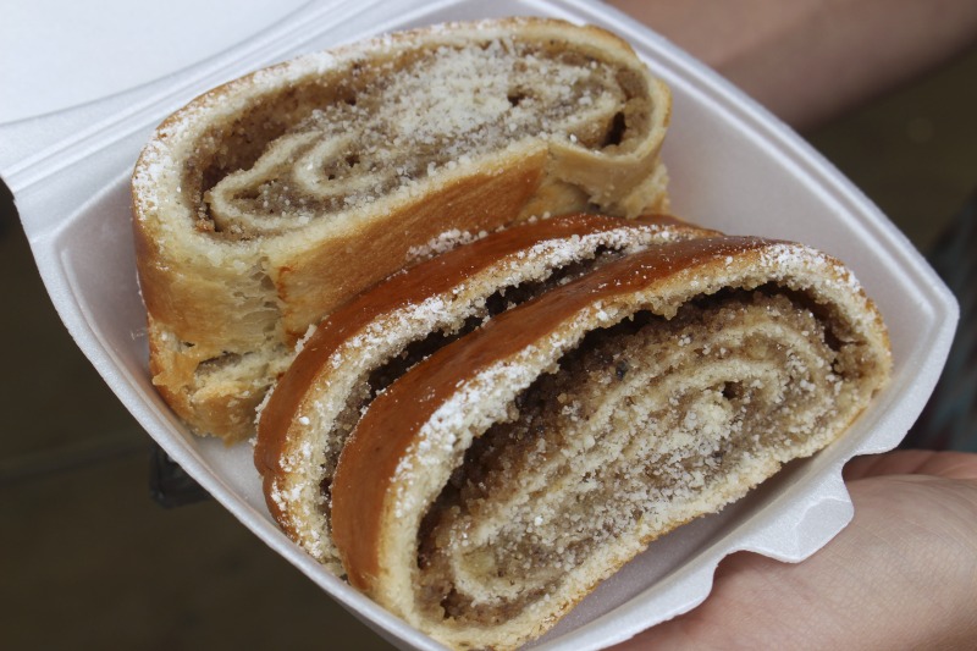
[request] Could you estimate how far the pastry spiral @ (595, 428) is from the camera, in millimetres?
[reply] 263 millimetres
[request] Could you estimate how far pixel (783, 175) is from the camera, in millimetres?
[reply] 332 millimetres
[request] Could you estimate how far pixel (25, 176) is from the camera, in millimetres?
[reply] 295 millimetres
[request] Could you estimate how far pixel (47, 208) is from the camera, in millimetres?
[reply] 293 millimetres
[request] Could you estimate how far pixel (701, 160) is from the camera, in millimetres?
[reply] 340 millimetres
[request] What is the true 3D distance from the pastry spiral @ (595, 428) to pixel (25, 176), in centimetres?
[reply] 12.6 centimetres
